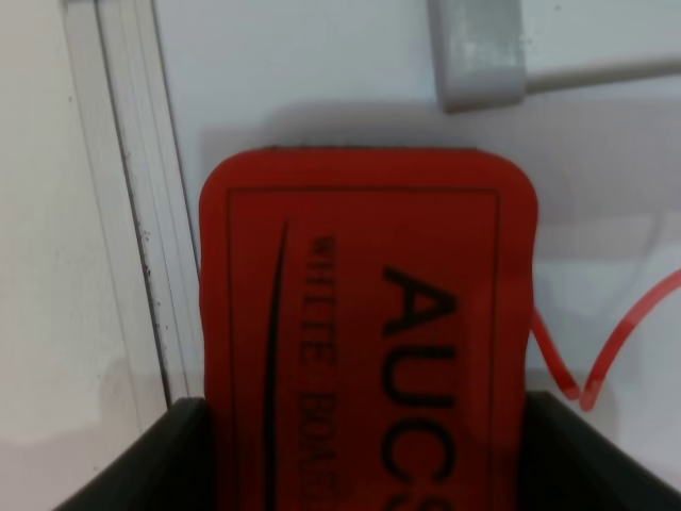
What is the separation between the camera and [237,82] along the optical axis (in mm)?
110

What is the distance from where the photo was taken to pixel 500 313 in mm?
95

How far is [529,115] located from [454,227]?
29mm

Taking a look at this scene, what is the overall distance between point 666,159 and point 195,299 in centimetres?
8.4

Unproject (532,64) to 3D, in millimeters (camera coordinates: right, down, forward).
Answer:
(32, -31, 107)

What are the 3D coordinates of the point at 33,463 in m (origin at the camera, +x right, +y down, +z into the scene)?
(-0.057, 0.039, 0.121)

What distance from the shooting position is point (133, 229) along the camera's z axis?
0.114 meters

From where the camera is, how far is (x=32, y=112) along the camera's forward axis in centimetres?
11.2

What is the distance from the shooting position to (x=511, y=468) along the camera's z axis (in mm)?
98

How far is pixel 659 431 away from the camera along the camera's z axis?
0.117 metres

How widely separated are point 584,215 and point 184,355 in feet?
0.244

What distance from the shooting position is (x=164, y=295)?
116mm

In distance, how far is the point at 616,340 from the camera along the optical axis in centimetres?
11.4

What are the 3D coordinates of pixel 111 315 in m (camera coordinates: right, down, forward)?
(-0.041, 0.011, 0.117)

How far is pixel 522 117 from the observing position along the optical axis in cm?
10.9

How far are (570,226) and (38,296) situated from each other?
94 mm

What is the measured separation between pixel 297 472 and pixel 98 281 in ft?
0.161
